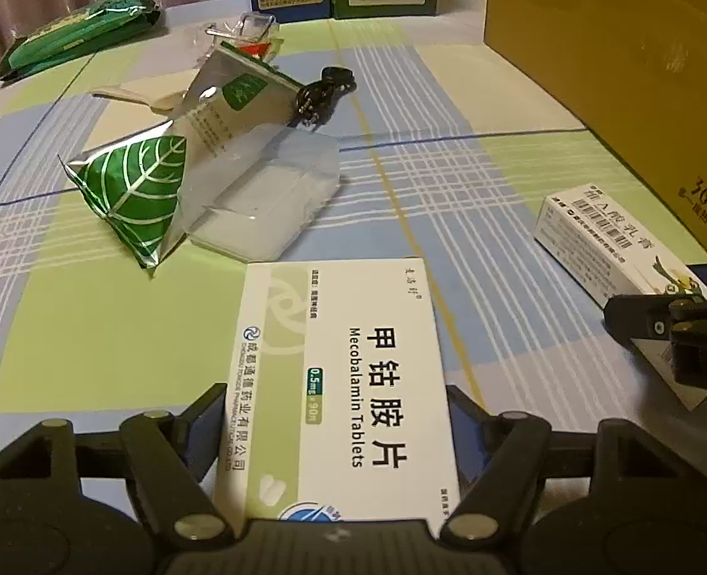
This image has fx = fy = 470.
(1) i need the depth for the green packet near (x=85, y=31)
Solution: 0.430 m
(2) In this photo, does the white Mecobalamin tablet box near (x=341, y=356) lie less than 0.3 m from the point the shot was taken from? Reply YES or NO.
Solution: YES
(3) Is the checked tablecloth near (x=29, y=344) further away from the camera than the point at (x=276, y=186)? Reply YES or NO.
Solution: NO
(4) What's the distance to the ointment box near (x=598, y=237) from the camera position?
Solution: 0.200 m
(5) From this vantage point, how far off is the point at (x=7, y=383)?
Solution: 0.176 m
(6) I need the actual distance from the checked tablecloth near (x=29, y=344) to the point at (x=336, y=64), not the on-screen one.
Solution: 0.339 m
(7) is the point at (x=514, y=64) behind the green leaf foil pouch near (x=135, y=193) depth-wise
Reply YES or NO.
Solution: YES
